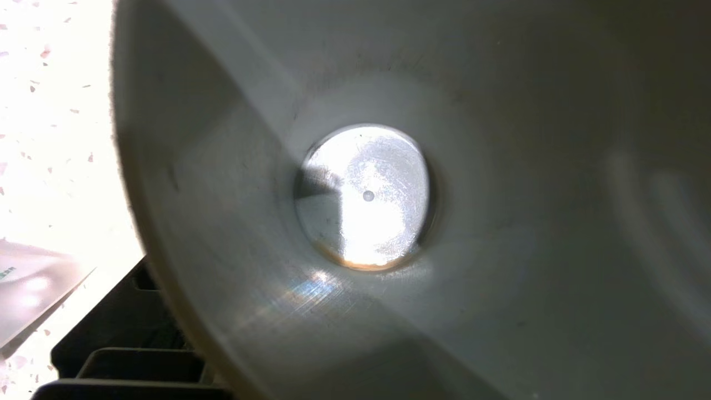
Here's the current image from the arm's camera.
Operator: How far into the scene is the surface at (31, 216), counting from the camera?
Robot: The camera is 12.7 centimetres from the surface at (31, 216).
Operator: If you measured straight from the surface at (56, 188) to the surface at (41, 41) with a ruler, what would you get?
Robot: Looks like 5.6 centimetres.
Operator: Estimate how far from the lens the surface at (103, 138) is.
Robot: Estimated at 13.3 centimetres.
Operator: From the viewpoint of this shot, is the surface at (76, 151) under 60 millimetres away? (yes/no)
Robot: no
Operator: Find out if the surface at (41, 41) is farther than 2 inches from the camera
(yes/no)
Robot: yes
